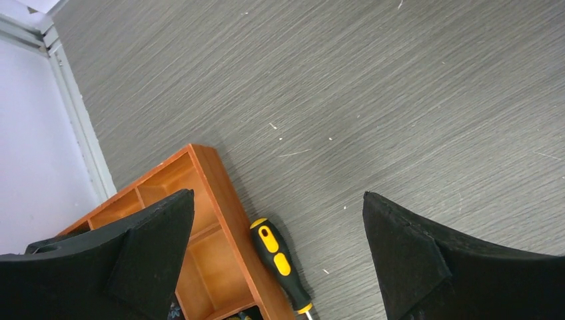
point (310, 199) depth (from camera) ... 30.8 centimeters
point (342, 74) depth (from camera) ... 30.4 centimeters
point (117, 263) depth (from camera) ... 8.0 centimeters
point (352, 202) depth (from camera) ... 29.3 centimeters
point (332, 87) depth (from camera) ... 30.7 centimeters
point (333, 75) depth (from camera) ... 30.8 centimeters
